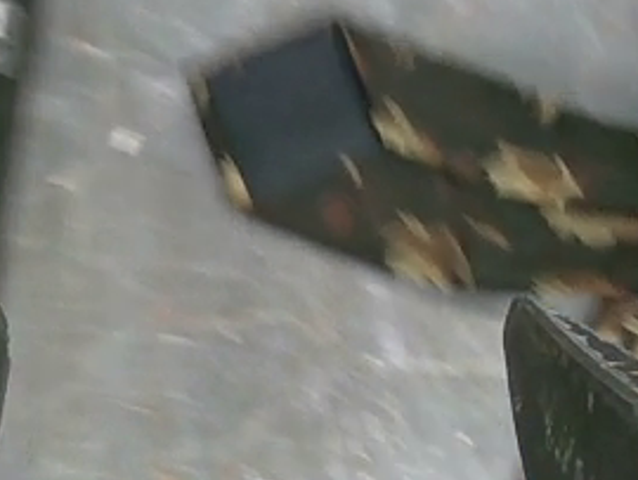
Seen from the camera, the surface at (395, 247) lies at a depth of 0.31 m.
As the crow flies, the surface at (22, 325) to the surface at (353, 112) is 0.14 m.
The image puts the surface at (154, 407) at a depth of 0.31 m.
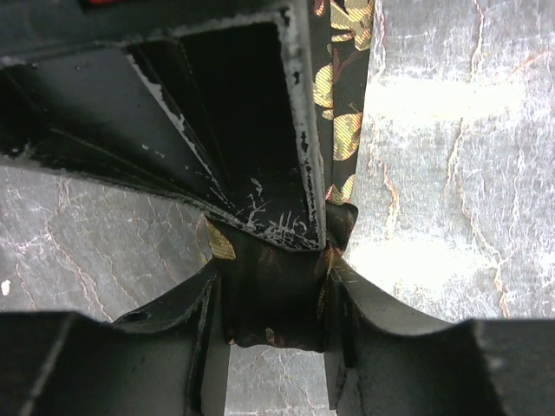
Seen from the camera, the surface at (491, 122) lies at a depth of 0.14 m.
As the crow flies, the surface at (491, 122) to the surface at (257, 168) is 0.12 m.
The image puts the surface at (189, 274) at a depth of 0.16 m.
